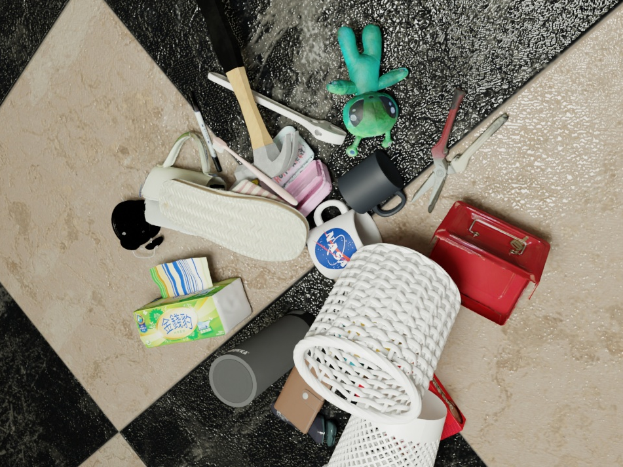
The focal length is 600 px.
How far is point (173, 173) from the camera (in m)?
1.03
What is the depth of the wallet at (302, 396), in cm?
110.1
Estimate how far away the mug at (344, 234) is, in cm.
98.0
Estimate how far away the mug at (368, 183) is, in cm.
95.7
